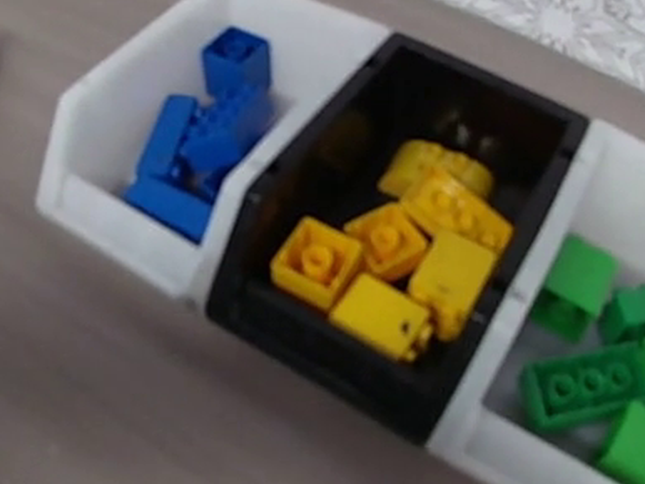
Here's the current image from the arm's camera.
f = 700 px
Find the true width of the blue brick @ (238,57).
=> The width of the blue brick @ (238,57) is 43 mm.
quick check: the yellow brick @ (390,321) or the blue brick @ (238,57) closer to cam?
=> Between the yellow brick @ (390,321) and the blue brick @ (238,57), the lens is nearest to the yellow brick.
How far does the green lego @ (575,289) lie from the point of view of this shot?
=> Measured from the camera, the green lego @ (575,289) is 325 mm away.
